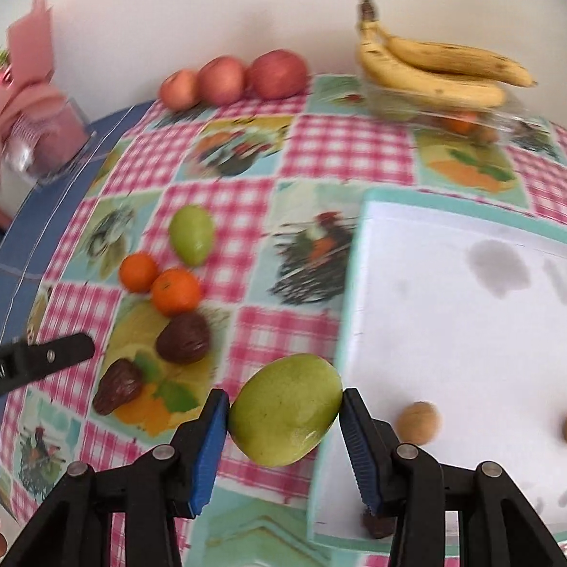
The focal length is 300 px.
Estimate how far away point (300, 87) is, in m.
0.296
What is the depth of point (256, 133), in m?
0.281
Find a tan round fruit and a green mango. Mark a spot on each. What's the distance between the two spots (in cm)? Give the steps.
Tan round fruit: at (418, 421), depth ≈ 14.3 cm
Green mango: at (285, 410), depth ≈ 10.4 cm
Difference across the image ≈ 7.7 cm
Depth difference = 14.3 − 10.4 = 3.9 cm
Straight-line distance = √(difference across the image² + depth difference²) = √(7.7² + 3.9²) = 8.6 cm
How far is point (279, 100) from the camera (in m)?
0.312
